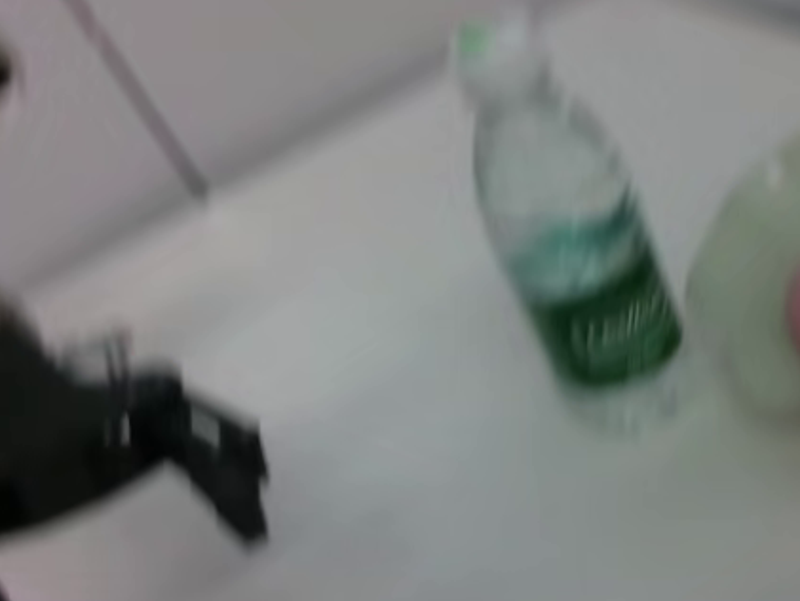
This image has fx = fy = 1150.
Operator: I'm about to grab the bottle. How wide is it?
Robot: 5.7 centimeters
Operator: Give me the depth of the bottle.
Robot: 42.0 centimeters
